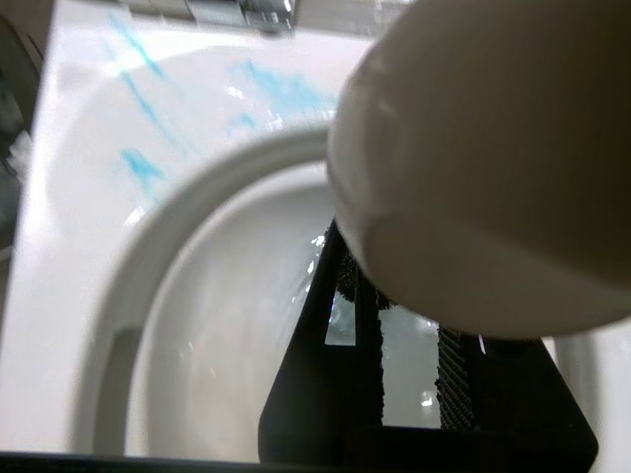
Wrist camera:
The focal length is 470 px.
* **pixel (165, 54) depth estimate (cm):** 27
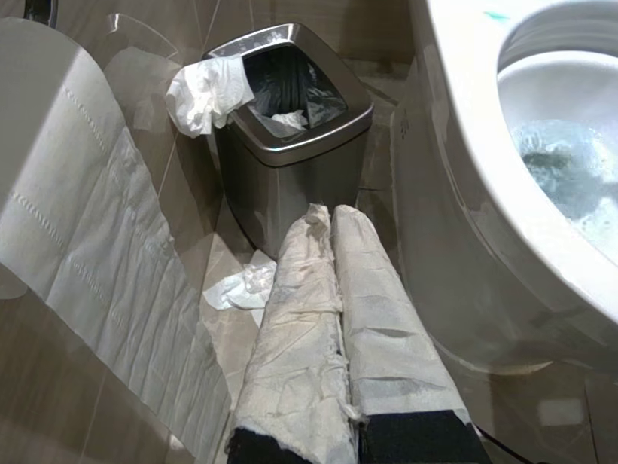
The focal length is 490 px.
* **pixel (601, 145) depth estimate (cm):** 67
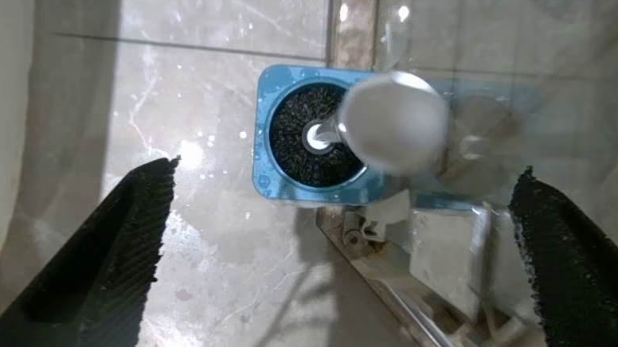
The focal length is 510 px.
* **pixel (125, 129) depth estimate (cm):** 55
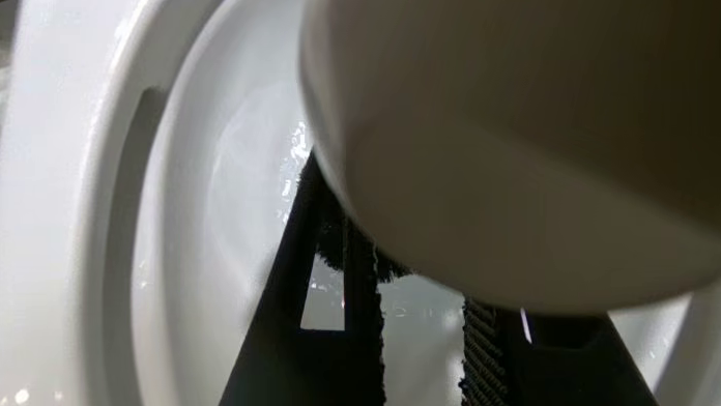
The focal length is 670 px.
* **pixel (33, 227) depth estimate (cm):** 28
